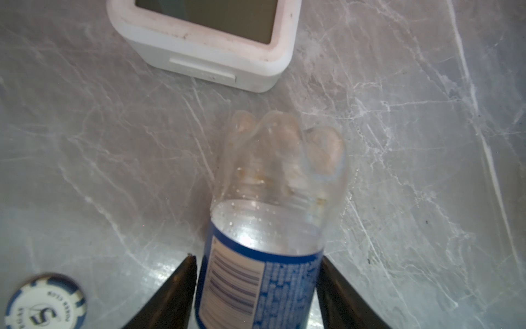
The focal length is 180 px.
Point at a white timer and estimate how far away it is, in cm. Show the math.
Position in the image: (223, 41)
Edge pixels: (131, 46), (293, 46)
Span in pixels = 293 − 131 = 162 px
Real span ≈ 8.2 cm
Depth = focal length × real span / span in pixels = 180 × 8.2 / 162 = 9.1 cm
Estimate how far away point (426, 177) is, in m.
0.141
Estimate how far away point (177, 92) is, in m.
0.115
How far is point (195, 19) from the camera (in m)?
0.087
